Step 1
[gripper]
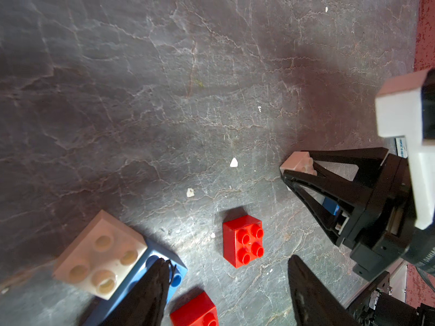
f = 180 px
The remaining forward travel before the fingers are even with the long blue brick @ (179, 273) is 1.8 centimetres.
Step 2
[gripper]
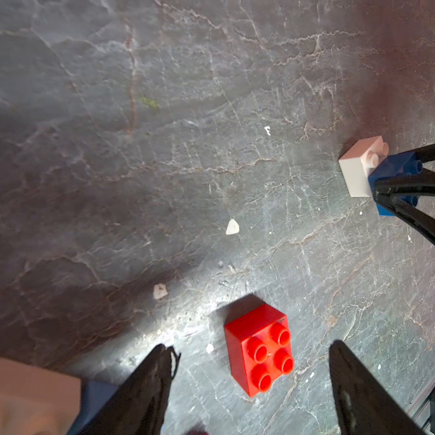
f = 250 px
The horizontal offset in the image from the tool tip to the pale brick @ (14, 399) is 7.4 centimetres to the left.
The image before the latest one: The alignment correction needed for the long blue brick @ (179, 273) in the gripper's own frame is 3.3 centimetres to the left and 3.2 centimetres down.
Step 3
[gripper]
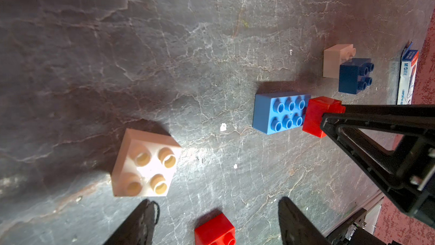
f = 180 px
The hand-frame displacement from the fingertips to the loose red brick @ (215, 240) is 0.0 centimetres to the right, 7.7 centimetres down and 2.6 centimetres forward.
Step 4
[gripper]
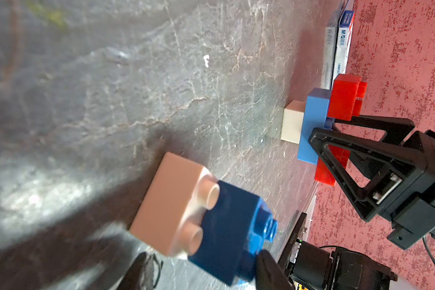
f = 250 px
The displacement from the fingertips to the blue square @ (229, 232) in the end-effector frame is 1.0 centimetres to the right, 1.0 centimetres up and 0.5 centimetres forward.
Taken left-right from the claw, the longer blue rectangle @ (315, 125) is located 10.5 centimetres to the right.
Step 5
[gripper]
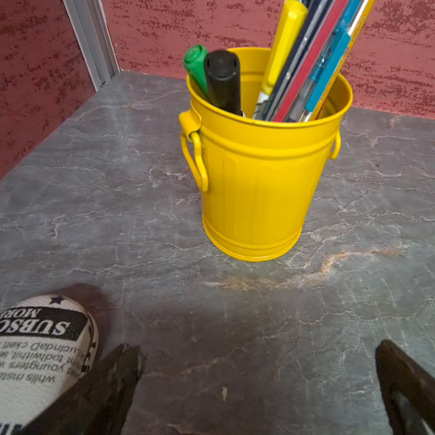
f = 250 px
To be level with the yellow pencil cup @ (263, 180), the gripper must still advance 6.9 centimetres.
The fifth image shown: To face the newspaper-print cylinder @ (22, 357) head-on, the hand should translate 11.1 centimetres to the left and 2.1 centimetres down.
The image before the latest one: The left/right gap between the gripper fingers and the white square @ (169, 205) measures 1.2 centimetres to the left.
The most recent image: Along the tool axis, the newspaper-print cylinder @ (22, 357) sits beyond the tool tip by 1.3 centimetres.
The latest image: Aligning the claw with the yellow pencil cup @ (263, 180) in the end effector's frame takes 0.5 centimetres to the right and 4.2 centimetres up.
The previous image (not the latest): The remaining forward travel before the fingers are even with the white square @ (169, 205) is 0.7 centimetres.
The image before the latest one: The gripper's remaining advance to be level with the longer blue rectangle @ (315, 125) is 14.5 centimetres.
